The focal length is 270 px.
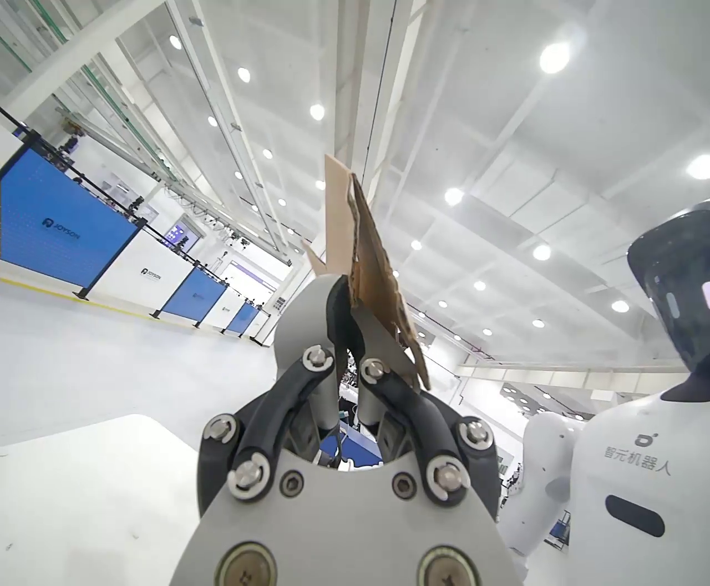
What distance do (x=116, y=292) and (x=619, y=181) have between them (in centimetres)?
991.3

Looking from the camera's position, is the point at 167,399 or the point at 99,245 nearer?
the point at 167,399

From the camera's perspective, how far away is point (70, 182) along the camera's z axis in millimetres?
2095

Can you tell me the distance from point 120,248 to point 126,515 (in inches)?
138.47

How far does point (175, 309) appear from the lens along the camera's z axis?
14.374 feet

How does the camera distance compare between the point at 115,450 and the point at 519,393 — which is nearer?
the point at 115,450

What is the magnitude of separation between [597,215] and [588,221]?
223 mm

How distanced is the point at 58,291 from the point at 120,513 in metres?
3.374

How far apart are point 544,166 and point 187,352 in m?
8.645

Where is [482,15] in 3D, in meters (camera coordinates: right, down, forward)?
(2.626, -5.479, 4.607)

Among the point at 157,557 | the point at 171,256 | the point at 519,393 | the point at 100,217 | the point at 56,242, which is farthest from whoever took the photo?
the point at 519,393

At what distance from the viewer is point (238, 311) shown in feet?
21.053

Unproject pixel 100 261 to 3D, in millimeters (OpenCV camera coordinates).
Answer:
(-2686, -425, 2773)

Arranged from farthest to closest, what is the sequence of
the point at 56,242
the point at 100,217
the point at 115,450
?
the point at 100,217 → the point at 56,242 → the point at 115,450

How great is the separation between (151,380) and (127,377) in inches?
9.73

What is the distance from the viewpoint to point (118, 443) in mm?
506

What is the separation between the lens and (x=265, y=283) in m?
7.777

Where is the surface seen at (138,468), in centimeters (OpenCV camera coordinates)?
(-40.0, 32.4, 48.4)

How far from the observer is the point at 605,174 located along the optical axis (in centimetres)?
571.2

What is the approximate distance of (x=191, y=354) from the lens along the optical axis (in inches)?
142.94

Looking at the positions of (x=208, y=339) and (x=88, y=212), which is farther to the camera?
(x=208, y=339)

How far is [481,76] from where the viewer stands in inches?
219.19

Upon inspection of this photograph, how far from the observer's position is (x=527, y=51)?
15.846 feet
